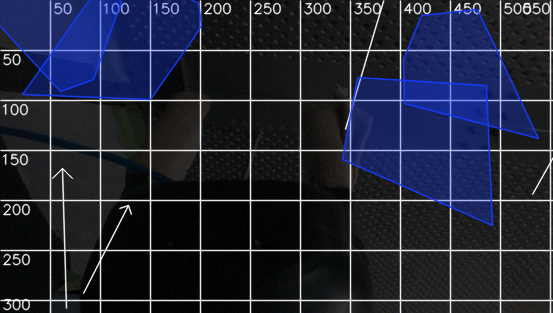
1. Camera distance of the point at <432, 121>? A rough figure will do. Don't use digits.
five hundred fifty-nine millimetres
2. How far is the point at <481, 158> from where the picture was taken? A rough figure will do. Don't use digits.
five hundred eighty-five millimetres
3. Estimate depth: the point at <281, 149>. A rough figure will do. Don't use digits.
six hundred forty-six millimetres
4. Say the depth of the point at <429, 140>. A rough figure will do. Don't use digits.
five hundred eighty-one millimetres
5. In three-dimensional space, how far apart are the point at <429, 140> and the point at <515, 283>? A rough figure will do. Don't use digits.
four hundred three millimetres
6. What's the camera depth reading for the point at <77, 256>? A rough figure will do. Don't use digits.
one thousand fifty-one millimetres
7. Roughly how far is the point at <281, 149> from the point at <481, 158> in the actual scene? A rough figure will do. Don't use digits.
three hundred millimetres
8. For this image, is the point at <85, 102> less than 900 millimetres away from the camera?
yep
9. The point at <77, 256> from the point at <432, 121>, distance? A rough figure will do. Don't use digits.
nine hundred forty-six millimetres
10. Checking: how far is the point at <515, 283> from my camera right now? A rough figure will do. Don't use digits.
seven hundred sixty millimetres
